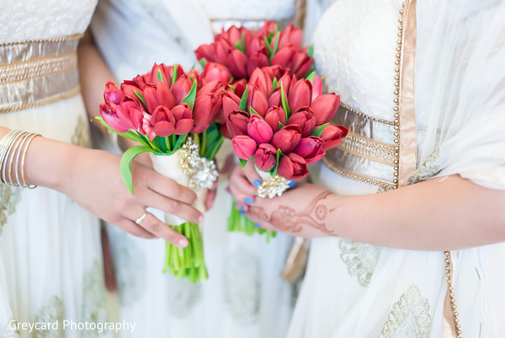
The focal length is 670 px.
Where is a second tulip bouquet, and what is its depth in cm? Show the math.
Position in the image: (279, 129)
Edges: (249, 233), (293, 75)
Apparent size = sqrt((293 - 249)^2 + (233 - 75)^2) = 164 px
Physical size ≈ 19.4 cm
Depth = focal length * physical size / apparent size = 670 * 19.4 / 164 = 79.3 cm
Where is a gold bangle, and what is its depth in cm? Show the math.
Position in the image: (23, 162)
Edges: (25, 187), (31, 135)
Apparent size = sqrt((31 - 25)^2 + (187 - 135)^2) = 52 px
Physical size ≈ 6.6 cm
Depth = focal length * physical size / apparent size = 670 * 6.6 / 52 = 85.0 cm
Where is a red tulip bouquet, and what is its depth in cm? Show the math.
Position in the image: (170, 142)
Edges: (155, 64), (199, 280)
Apparent size = sqrt((199 - 155)^2 + (280 - 64)^2) = 220 px
Physical size ≈ 26.6 cm
Depth = focal length * physical size / apparent size = 670 * 26.6 / 220 = 81.0 cm
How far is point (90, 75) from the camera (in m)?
1.043
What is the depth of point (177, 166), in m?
0.864
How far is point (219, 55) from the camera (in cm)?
91.5
